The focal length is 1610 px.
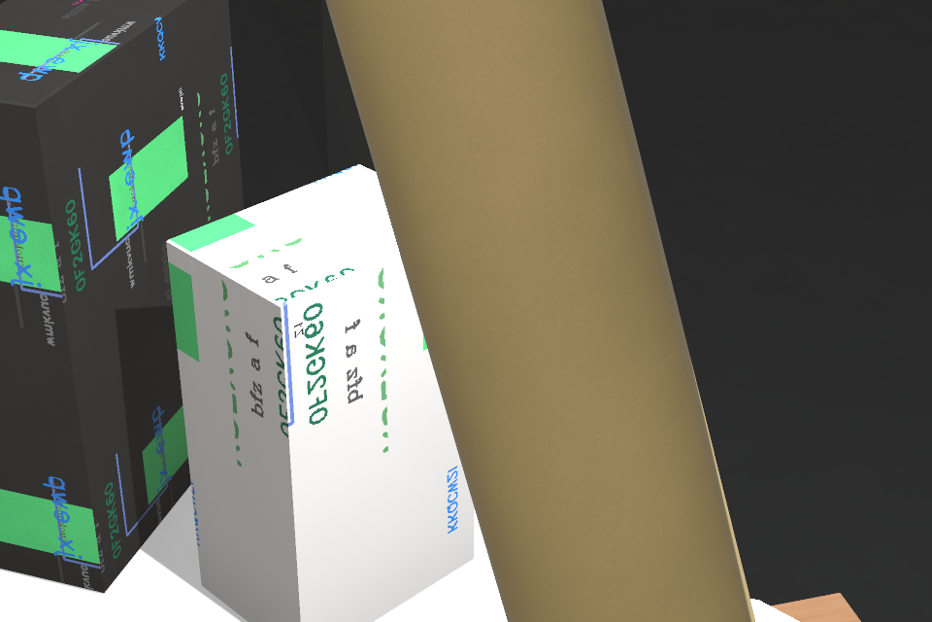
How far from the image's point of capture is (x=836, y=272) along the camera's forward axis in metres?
2.095

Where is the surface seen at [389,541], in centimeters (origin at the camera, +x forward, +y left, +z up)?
(60.6, 2.9, -8.7)

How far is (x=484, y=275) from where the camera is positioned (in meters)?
0.286

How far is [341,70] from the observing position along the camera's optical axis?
217.3cm

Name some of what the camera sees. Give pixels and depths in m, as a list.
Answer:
- box (314, 410): 0.549 m

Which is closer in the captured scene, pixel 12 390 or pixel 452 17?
pixel 452 17

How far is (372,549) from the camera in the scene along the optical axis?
60.0cm

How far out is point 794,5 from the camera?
296.4 centimetres

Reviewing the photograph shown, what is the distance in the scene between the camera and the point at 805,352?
1926 millimetres

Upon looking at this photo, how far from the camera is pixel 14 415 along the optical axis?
0.599 metres

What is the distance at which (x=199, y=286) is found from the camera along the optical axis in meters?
0.552

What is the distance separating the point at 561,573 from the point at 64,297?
0.312 metres

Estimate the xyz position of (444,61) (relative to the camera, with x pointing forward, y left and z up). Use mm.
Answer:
(275, 4, 43)

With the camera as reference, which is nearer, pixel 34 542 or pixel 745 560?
pixel 34 542

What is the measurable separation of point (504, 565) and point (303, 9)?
2.709m

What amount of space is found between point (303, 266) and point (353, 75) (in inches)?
10.04

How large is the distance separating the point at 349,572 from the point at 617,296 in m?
0.330

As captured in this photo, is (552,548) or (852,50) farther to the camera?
(852,50)
